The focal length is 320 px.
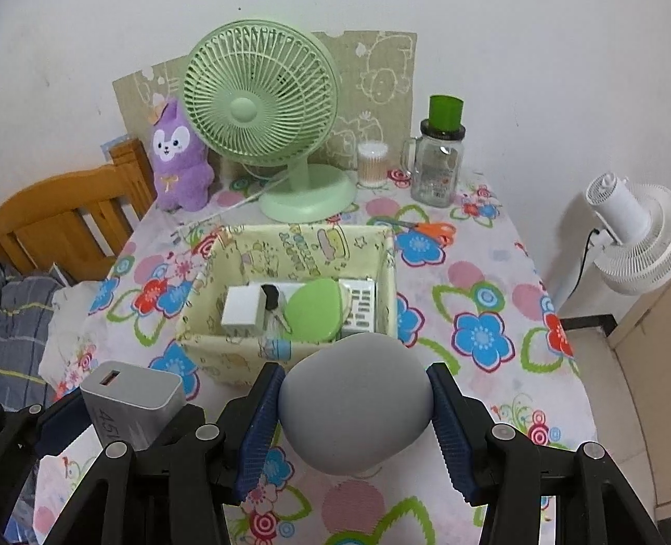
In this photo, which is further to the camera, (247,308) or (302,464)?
(247,308)

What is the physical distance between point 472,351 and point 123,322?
0.482 metres

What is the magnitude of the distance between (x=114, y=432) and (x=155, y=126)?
0.590 meters

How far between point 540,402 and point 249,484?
1.116ft

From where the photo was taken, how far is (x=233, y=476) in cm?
6.4

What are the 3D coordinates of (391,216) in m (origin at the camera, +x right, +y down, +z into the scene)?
(0.091, -0.092, 0.517)

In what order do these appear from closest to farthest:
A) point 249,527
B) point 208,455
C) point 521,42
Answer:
point 208,455, point 249,527, point 521,42

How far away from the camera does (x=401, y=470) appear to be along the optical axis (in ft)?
0.841

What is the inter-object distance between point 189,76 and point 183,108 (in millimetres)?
55

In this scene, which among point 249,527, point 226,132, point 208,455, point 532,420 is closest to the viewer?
point 208,455

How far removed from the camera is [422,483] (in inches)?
9.62

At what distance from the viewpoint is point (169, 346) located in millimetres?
369

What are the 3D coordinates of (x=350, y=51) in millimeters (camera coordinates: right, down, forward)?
(20, -390, 466)

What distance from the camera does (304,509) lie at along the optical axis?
0.236m

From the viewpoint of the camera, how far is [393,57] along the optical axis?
470 mm

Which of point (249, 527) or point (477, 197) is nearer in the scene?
point (249, 527)

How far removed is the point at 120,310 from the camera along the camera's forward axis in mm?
417

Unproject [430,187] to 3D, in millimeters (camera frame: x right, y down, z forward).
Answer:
(155, -141, 501)

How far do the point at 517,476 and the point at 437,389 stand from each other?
0.046 meters

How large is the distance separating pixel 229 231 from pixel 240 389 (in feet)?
0.596

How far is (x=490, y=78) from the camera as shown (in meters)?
0.477

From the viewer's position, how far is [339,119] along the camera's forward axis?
0.565m

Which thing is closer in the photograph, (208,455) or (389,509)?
(208,455)
